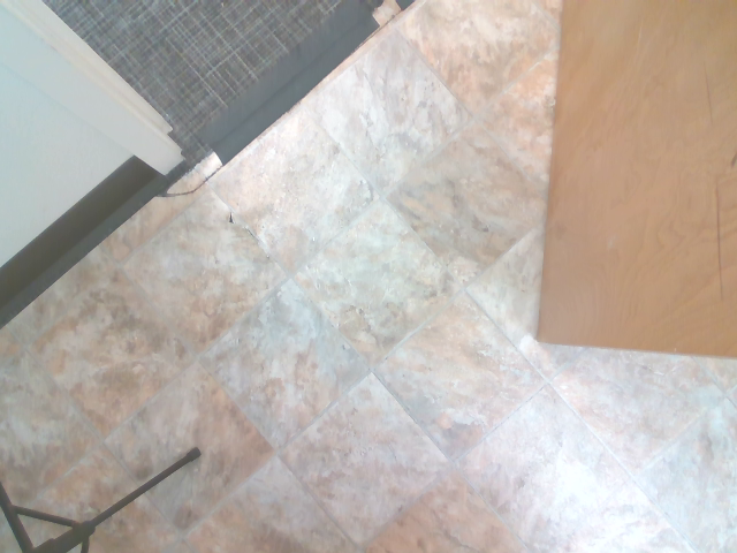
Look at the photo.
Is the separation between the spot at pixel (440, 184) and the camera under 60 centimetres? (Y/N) N
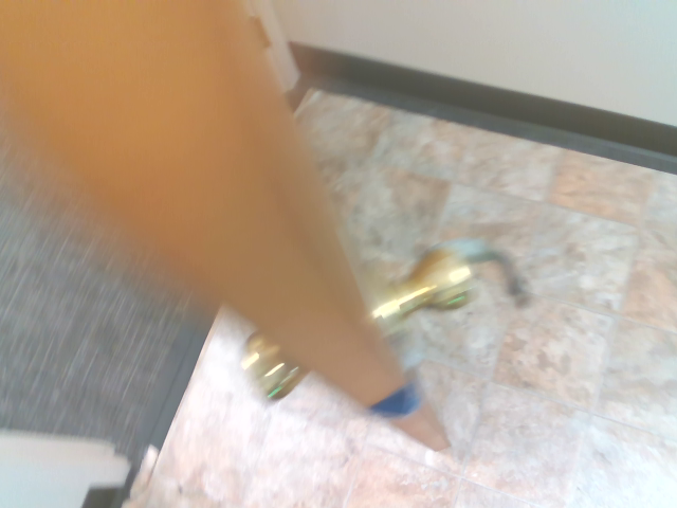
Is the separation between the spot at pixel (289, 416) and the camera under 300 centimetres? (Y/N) Y
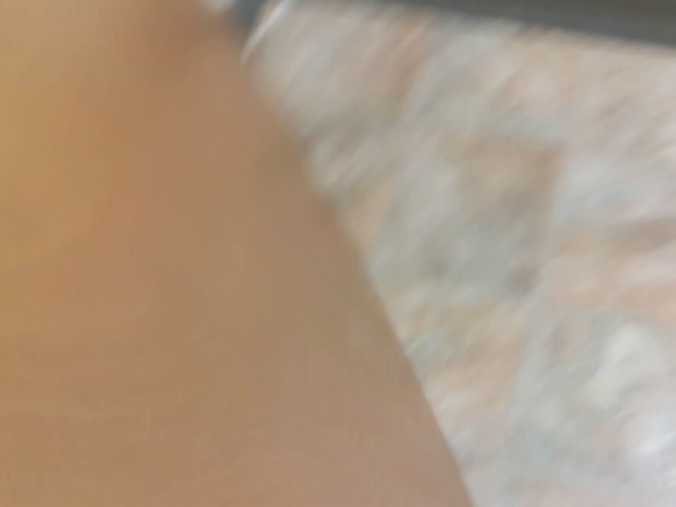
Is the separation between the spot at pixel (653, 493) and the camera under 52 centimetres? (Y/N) N
